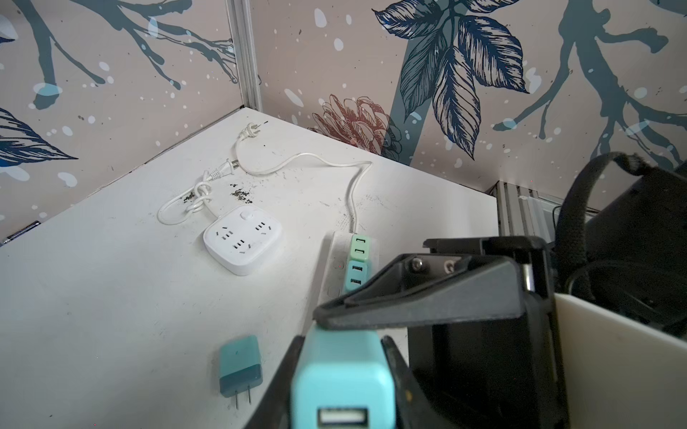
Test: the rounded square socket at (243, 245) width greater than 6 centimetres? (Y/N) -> Y.
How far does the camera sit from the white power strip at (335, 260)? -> 36.5 centimetres.
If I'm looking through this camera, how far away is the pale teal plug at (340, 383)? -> 6.3 centimetres.
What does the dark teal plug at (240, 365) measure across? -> 4.5 centimetres.
